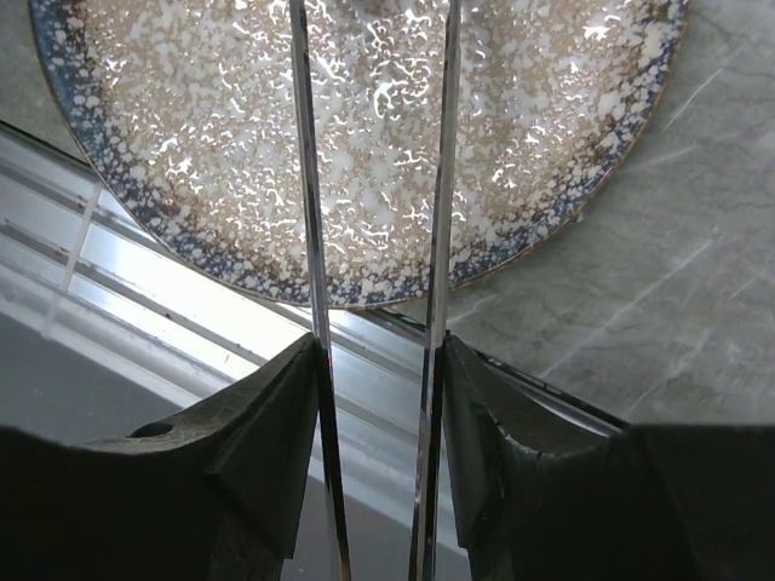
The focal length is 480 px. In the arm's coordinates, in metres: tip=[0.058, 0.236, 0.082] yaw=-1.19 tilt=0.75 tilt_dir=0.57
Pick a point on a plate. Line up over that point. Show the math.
Plate: pixel (377, 121)
Going straight down, the gripper lands at: (415, 304)
Error right in the image ≈ -0.016 m
Error up in the image ≈ 0.082 m
Image right, in the arm's axes = (cos(yaw), sin(yaw)) = (cos(-1.19), sin(-1.19)) = (0.372, -0.928)
Image up, in the arm's axes = (-sin(yaw), cos(yaw)) = (0.928, 0.372)
Move = error right × image right + error up × image up = -0.016 × (0.372, -0.928) + 0.082 × (0.928, 0.372) = (0.070, 0.045) m
Target = tip + move = (0.058, 0.236) + (0.070, 0.045) = (0.128, 0.281) m
Distance to move = √(0.070² + 0.045²) = 0.083 m
Lined up already (within 0.02 m)? 0.083 ≥ 0.02, so no
